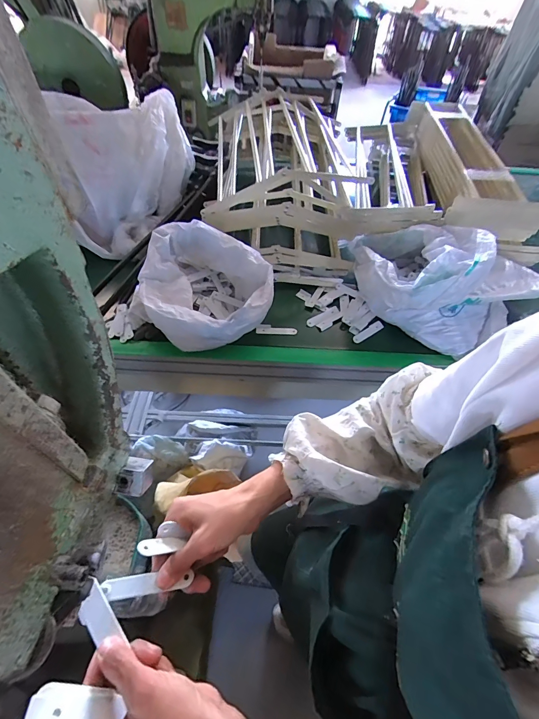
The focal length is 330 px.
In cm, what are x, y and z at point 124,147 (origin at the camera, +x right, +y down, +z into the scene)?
(-39.2, -57.0, 89.5)

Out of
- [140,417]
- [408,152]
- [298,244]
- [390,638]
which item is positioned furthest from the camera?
[140,417]

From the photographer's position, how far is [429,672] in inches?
7.64

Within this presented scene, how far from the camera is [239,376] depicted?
2.682 feet

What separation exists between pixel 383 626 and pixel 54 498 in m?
0.365

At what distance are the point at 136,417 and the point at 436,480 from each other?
4.464 feet

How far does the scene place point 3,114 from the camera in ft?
0.395

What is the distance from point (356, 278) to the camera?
0.902 metres

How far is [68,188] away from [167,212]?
989 millimetres

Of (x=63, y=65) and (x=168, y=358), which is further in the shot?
(x=63, y=65)

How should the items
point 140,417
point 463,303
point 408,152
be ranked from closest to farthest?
point 463,303
point 408,152
point 140,417

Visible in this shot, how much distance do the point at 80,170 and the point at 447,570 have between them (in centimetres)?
111.2

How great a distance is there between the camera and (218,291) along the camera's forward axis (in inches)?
31.90

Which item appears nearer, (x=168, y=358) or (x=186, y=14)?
(x=168, y=358)

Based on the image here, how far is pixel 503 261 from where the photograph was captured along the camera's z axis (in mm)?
813

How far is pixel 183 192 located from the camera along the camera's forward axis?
1.037 metres

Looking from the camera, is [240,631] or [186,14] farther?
[186,14]

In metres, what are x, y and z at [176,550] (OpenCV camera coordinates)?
(-0.089, 0.183, 0.319)

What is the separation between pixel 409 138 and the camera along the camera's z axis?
4.091 feet

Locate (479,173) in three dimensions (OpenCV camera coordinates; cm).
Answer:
(52.9, -47.0, 83.7)

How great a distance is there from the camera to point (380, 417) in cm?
39.8

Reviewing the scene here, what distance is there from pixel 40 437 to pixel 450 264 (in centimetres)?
75.5

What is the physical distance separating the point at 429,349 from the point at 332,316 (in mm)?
240
